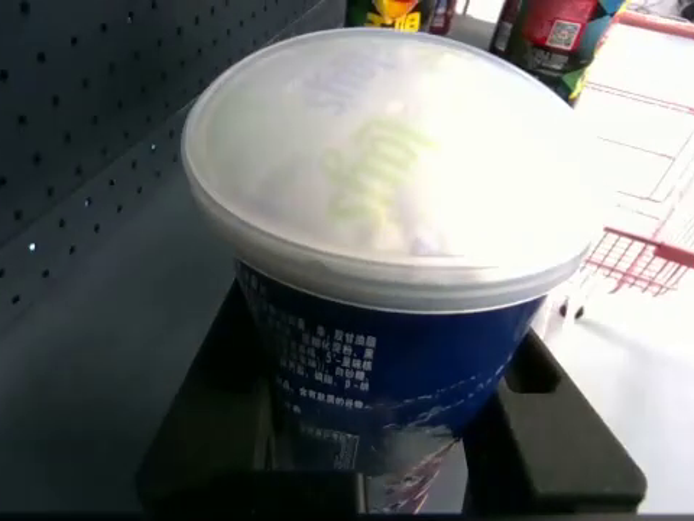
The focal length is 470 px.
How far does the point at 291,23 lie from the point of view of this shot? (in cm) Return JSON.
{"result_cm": 60.5}
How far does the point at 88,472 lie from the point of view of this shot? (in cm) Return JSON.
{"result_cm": 23.9}
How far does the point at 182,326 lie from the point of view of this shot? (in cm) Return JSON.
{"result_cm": 31.1}
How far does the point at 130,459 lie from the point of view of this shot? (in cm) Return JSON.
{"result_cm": 24.6}
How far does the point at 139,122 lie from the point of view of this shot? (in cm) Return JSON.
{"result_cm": 36.4}
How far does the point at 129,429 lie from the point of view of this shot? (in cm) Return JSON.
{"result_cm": 25.8}
